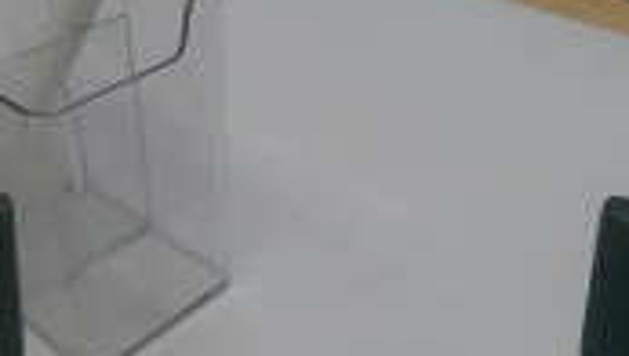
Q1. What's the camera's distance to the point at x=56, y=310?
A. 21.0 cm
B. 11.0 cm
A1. A

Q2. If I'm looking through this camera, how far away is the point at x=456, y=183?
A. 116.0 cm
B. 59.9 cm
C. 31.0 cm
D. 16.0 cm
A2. C

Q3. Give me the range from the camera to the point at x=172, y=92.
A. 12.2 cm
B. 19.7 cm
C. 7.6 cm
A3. B

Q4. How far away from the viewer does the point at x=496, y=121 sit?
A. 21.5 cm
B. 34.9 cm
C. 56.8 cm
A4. B

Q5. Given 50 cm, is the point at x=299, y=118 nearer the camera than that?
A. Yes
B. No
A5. A

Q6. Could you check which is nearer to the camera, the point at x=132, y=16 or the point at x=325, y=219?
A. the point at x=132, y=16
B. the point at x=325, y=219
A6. A

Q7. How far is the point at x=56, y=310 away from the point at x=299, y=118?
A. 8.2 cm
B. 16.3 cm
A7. B

